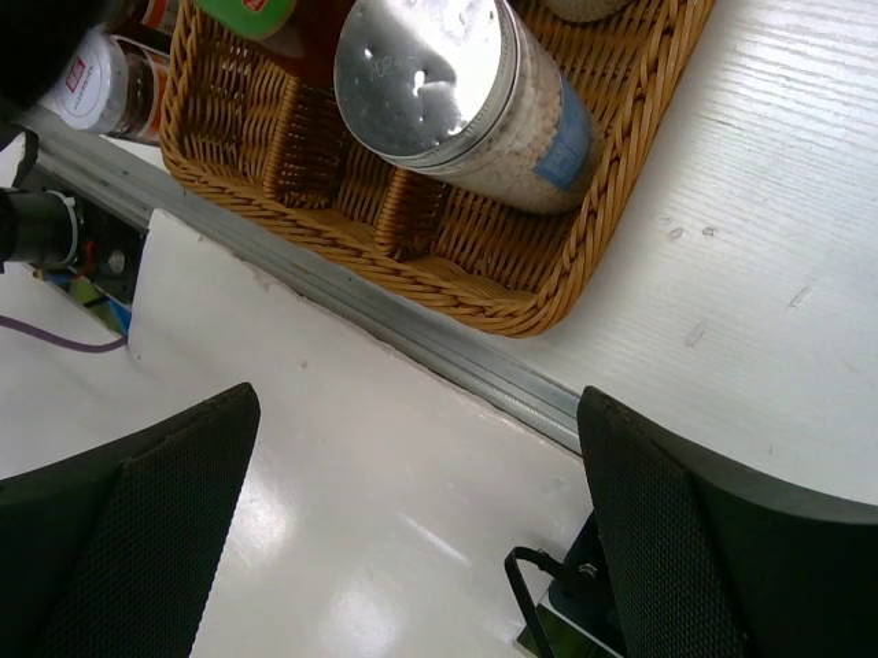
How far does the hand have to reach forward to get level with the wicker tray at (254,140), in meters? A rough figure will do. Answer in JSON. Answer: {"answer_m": 0.27}
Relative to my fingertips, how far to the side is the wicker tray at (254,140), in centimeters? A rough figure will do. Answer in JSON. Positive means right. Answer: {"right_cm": -13}
